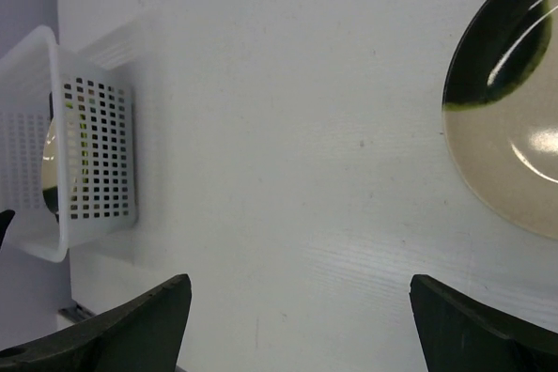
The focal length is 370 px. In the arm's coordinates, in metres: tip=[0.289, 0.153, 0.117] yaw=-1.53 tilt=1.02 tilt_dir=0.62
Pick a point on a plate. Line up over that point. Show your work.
Plate: pixel (520, 103)
Going straight down, the gripper lands at: (428, 255)
Gap right in the image ~ 0.055 m
Gap up in the image ~ 0.089 m
Image right, in the arm's axes = (cos(yaw), sin(yaw)) = (cos(-1.53), sin(-1.53)) = (0.041, -0.999)
Image up, in the arm's axes = (-sin(yaw), cos(yaw)) = (0.999, 0.041)
Move = gap right * image right + gap up * image up = 0.055 * (0.041, -0.999) + 0.089 * (0.999, 0.041) = (0.091, -0.051) m
Target = tip + move = (0.289, 0.153) + (0.091, -0.051) = (0.380, 0.102) m
Distance to move = sqrt(0.091**2 + (-0.051)**2) = 0.104 m
Lined up to begin with (within 0.02 m)? 0.104 >= 0.02, so no
